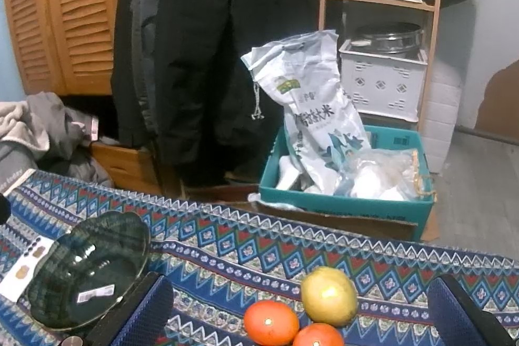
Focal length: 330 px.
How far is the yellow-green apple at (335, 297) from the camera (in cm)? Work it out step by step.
Actual size ≈ 7.3 cm
Opposite edges: (300, 289), (357, 302)
Apparent size = √((357 − 300)² + (302 − 289)²) = 58 px
Depth = focal length × actual size / apparent size = 330 × 7.3 / 58 = 41.5 cm
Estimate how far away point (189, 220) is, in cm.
51.6
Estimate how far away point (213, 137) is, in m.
0.830
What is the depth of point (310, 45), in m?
0.659
